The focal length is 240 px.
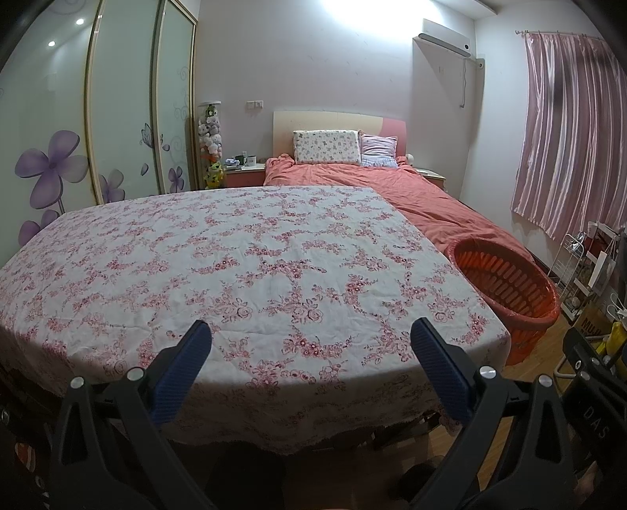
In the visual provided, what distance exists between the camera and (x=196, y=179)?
2.315 meters

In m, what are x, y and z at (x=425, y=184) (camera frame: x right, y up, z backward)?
(0.955, 0.598, -1.858)

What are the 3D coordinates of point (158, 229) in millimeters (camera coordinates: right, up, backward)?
(-313, 51, -419)

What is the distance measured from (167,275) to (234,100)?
2455mm

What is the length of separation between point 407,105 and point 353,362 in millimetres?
2955

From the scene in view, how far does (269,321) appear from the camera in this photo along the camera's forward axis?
0.247m

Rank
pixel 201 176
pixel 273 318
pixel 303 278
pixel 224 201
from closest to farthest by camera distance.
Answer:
pixel 273 318 < pixel 303 278 < pixel 224 201 < pixel 201 176

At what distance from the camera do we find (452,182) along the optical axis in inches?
111.66

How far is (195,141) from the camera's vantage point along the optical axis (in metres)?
2.144

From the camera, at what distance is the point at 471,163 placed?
103.44 inches

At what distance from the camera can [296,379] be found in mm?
189

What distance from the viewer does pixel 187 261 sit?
0.332m

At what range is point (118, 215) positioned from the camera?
497mm

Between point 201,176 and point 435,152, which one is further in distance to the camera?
point 435,152

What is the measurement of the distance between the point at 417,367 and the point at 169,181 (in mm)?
2128

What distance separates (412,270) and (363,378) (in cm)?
19.5

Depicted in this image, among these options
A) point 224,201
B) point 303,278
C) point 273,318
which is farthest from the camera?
point 224,201

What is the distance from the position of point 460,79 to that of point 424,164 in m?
1.382

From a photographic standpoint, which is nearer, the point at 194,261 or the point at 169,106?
the point at 194,261

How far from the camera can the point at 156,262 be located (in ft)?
1.060

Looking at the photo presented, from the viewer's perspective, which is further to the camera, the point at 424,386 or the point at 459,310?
the point at 459,310

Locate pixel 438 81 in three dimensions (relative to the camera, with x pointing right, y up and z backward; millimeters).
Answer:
(1526, 2118, -2116)

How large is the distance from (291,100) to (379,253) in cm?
239.6
